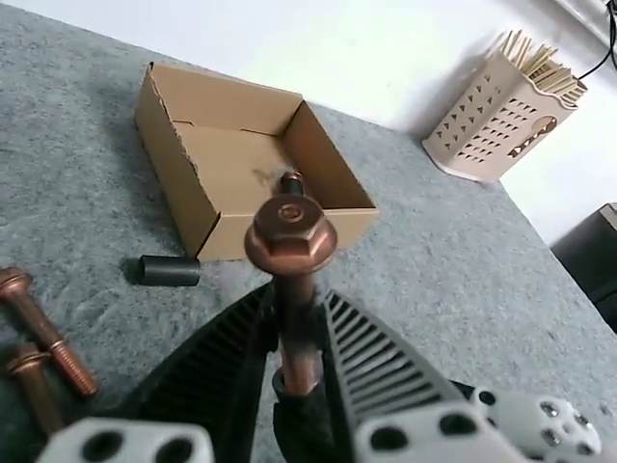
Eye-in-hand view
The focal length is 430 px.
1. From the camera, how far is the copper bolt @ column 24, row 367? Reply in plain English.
From where the picture was taken, the copper bolt @ column 24, row 367 is about 189 millimetres away.
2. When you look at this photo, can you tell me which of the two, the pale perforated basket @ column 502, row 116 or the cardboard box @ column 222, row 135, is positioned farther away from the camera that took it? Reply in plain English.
For the pale perforated basket @ column 502, row 116 versus the cardboard box @ column 222, row 135, the deeper object is the pale perforated basket.
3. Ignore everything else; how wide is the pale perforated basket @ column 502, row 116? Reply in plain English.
Width-wise, the pale perforated basket @ column 502, row 116 comes in at 148 millimetres.
